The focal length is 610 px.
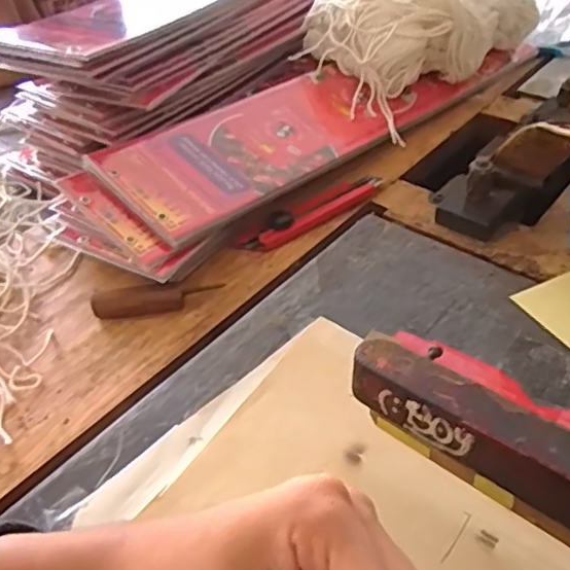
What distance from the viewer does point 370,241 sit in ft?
1.637

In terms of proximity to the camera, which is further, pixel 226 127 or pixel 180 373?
pixel 226 127

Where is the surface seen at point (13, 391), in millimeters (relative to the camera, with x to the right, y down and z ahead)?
(-176, 70, 402)

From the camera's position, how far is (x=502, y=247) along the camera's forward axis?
1.591 feet

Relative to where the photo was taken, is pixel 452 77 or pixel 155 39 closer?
pixel 155 39

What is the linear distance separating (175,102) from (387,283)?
0.250m

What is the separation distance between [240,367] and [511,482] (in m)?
0.194

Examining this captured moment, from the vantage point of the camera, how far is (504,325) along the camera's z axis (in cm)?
42.0

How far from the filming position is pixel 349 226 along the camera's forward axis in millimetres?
518

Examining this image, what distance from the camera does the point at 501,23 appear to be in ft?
2.160

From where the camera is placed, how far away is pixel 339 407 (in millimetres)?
371

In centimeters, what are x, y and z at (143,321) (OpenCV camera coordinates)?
(-10.2, 2.7, 44.4)

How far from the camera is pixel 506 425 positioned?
0.257m

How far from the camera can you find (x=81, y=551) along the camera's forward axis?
0.223 m

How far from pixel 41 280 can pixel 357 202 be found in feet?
0.884

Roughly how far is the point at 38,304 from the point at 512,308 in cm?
35.1

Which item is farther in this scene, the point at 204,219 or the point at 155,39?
the point at 155,39

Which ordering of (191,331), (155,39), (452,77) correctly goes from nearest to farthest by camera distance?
(191,331), (155,39), (452,77)

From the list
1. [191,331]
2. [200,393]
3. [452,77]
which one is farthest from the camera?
[452,77]

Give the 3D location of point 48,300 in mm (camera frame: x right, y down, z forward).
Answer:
(-181, 13, 475)

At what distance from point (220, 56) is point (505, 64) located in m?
0.335

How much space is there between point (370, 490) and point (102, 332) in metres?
0.225

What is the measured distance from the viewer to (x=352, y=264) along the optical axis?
18.78 inches
